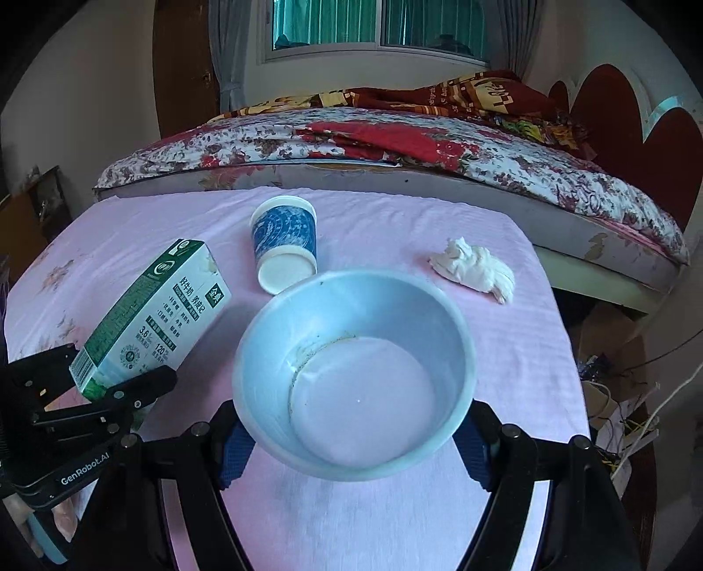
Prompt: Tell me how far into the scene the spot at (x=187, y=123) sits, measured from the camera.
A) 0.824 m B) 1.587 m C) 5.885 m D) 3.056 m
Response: B)

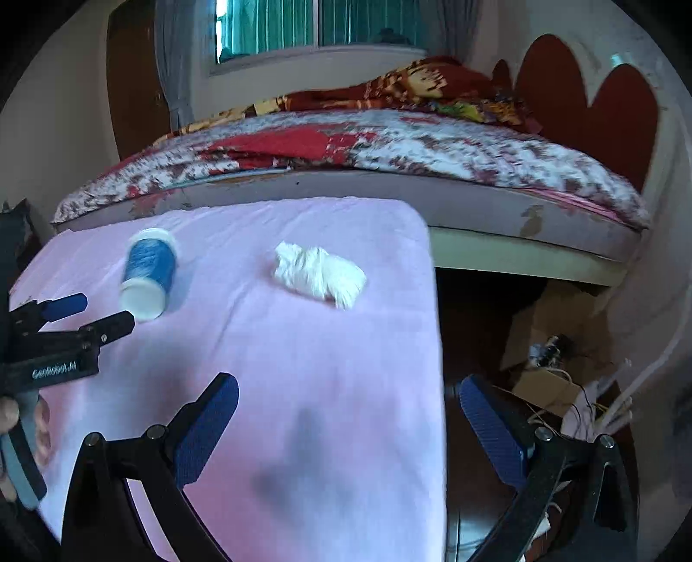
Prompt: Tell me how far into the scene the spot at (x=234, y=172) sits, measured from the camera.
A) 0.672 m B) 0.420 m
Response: B)

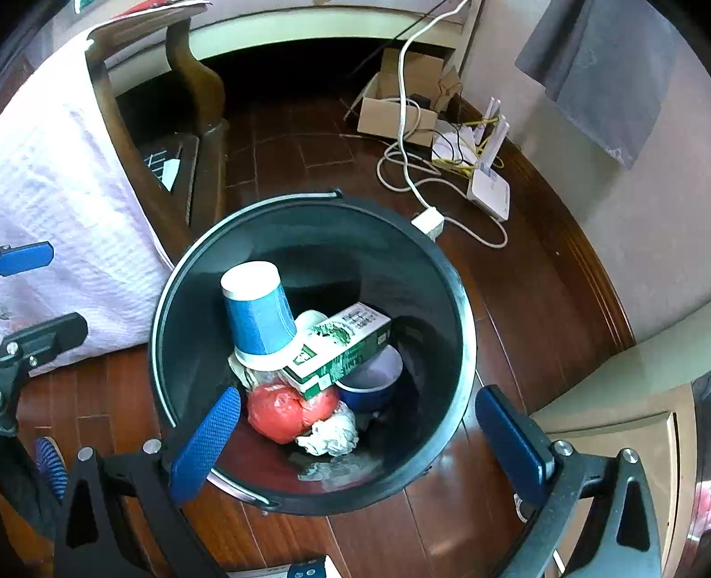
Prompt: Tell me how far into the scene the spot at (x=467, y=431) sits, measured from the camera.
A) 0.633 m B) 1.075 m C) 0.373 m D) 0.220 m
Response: C)

